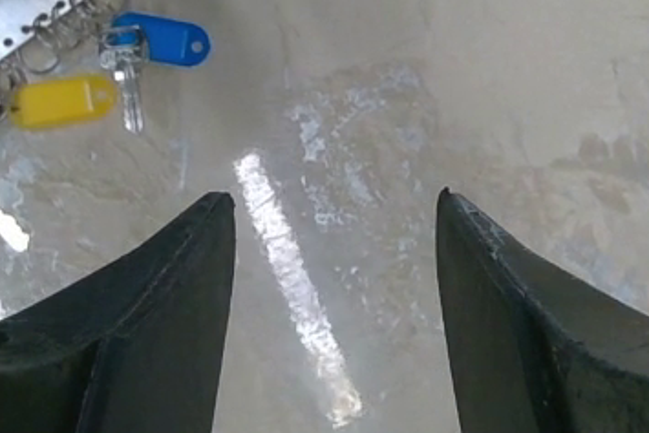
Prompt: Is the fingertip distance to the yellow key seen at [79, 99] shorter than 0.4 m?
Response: yes

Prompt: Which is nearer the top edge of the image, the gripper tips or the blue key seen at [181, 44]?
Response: the blue key seen at [181, 44]

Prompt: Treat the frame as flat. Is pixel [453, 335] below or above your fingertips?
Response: below

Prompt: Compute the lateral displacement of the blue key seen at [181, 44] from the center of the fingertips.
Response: 7.7 cm left

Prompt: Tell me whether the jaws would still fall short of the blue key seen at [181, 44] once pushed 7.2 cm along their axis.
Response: yes

